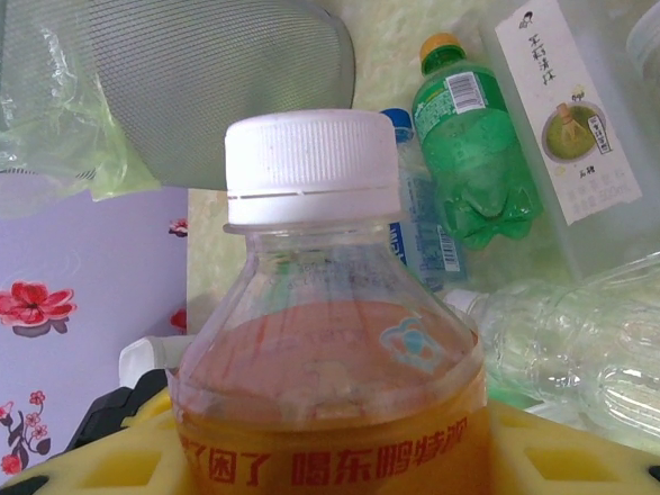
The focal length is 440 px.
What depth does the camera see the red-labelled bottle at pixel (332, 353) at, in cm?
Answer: Its depth is about 6.2 cm.
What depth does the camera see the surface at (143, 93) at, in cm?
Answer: Its depth is about 32.0 cm.
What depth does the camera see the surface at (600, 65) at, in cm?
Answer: Its depth is about 20.3 cm.
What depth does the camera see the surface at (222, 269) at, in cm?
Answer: Its depth is about 65.5 cm.
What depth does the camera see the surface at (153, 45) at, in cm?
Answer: Its depth is about 31.2 cm.
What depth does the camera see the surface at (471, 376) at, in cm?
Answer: Its depth is about 6.6 cm.
